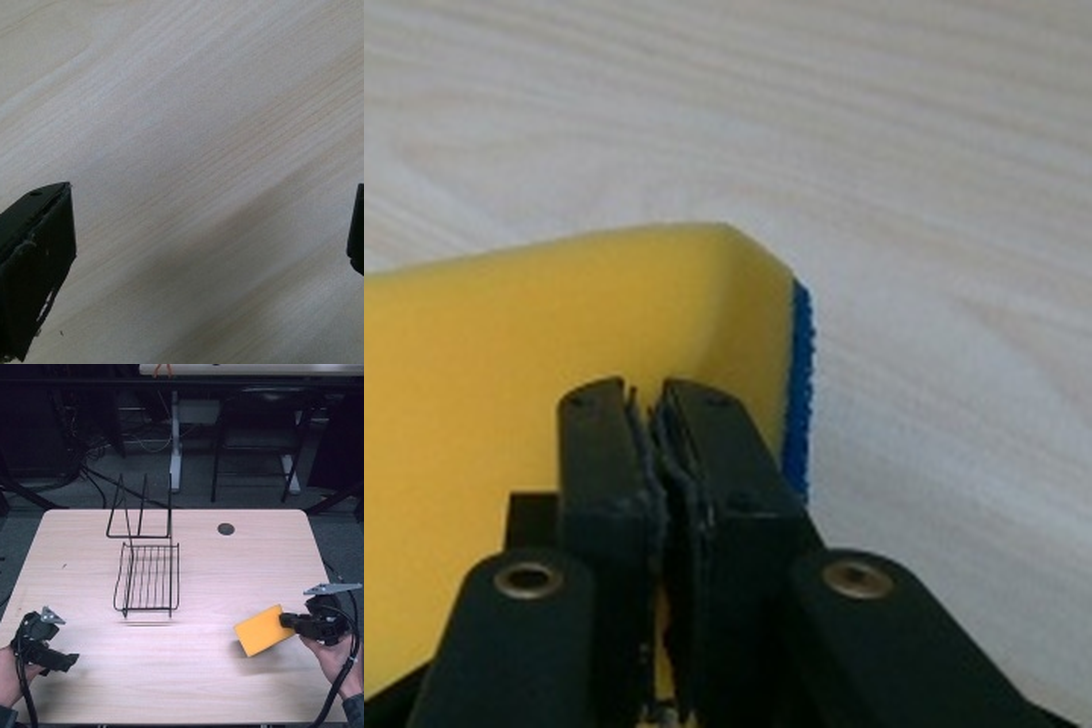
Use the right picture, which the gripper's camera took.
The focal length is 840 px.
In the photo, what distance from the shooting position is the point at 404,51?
25.0 cm

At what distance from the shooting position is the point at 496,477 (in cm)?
12.3

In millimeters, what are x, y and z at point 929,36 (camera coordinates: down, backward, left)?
(-87, -238, -52)

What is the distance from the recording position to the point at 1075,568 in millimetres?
178

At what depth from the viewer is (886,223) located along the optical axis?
214 mm

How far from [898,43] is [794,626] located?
202mm

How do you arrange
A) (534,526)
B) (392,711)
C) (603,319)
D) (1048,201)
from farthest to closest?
(1048,201), (603,319), (534,526), (392,711)

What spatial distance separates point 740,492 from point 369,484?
0.088 m

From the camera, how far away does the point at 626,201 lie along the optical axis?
0.725ft

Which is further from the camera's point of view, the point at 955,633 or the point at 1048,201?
the point at 1048,201

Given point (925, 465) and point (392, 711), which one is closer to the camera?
point (392, 711)

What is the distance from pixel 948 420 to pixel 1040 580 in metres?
0.037

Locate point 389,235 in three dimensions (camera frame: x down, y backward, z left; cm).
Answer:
(-3.6, -22.1, 9.4)

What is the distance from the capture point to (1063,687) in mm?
169

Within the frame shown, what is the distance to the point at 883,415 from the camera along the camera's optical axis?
0.193m

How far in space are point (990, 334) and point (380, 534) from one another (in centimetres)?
13.8

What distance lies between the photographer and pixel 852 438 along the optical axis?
0.191 m

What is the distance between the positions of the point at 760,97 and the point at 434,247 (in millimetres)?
97

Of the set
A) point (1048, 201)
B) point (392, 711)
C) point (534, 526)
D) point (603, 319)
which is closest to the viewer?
point (392, 711)

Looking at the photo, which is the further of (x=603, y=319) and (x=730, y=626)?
(x=603, y=319)

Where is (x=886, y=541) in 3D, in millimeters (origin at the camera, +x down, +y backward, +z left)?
(37, -181, -32)

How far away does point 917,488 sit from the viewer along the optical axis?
18.6cm
